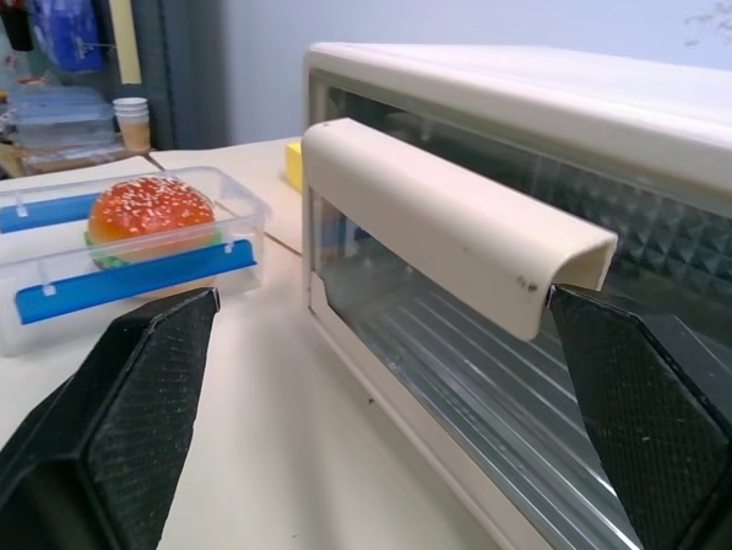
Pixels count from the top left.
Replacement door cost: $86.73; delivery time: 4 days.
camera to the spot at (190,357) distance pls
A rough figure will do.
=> around 86 millimeters
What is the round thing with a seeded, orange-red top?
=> A burger, possibly a toy
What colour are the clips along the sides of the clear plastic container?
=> Blue
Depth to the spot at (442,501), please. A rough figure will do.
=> around 232 millimeters
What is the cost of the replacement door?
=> The replacement door costs $86.73.
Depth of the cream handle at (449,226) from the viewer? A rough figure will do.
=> around 123 millimeters
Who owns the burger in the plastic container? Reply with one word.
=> Unknown
